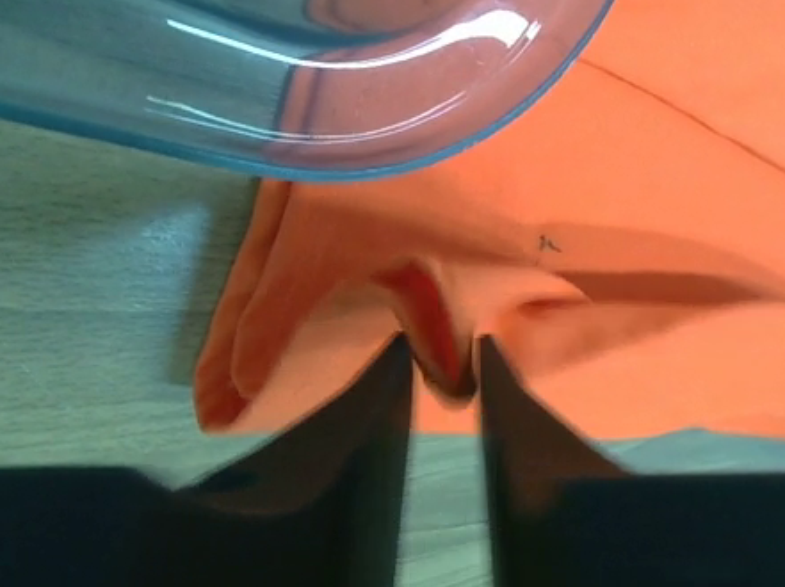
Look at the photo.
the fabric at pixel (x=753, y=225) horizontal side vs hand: Right.
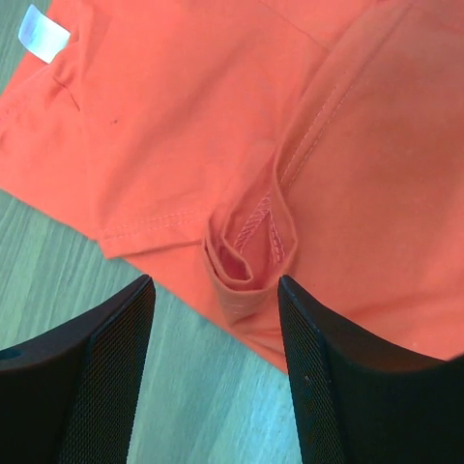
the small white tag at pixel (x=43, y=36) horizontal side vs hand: Left.
